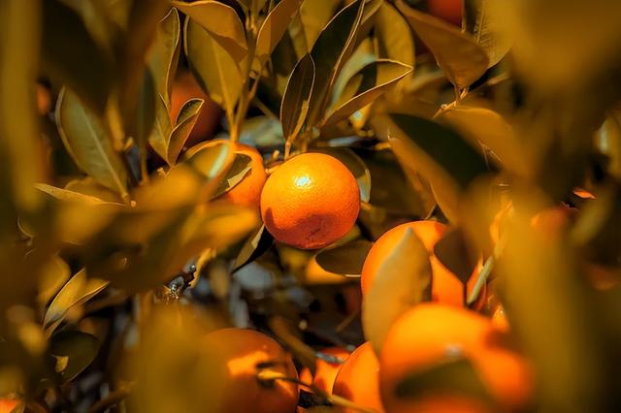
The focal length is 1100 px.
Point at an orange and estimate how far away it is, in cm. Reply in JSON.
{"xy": [439, 270], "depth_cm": 47.0}
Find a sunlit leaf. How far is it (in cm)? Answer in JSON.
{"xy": [396, 288], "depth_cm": 43.6}
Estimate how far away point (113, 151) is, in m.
0.582
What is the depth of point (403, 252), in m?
0.437
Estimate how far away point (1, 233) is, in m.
0.383
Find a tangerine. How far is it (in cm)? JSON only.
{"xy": [310, 201], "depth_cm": 53.6}
